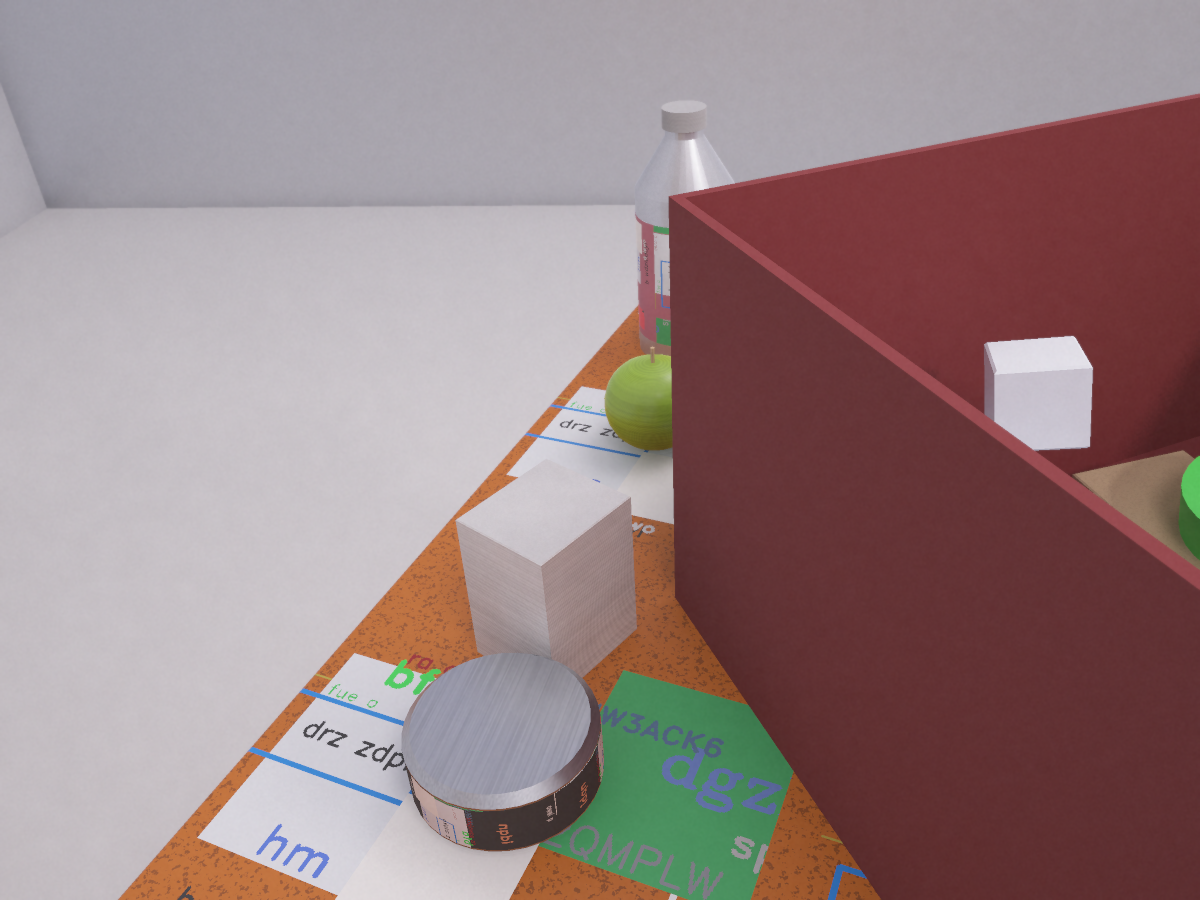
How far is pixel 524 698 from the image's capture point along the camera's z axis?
0.441 metres

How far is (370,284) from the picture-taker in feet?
9.533

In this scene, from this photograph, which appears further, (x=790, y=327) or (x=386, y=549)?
(x=386, y=549)

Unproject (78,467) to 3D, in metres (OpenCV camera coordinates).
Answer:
(-1.122, 0.038, 2.193)

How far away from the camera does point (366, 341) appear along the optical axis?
8.570 feet

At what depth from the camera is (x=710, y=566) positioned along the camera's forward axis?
478 mm

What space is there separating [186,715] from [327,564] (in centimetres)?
38.0

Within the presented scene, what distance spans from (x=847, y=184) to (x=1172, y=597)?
0.876 ft

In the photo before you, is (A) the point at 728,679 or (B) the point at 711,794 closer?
(B) the point at 711,794

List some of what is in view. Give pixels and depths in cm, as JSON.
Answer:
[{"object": "cube", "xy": [1040, 391], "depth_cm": 43.7}]

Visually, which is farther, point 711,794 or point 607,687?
point 607,687

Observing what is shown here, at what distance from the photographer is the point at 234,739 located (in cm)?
154.3

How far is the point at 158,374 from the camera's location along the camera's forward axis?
2524 millimetres

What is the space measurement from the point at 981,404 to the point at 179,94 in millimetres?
3363

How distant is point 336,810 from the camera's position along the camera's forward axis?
44.0 cm

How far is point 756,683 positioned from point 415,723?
152 millimetres

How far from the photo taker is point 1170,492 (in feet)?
1.805

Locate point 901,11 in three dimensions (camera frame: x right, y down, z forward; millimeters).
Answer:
(856, -1246, 2895)
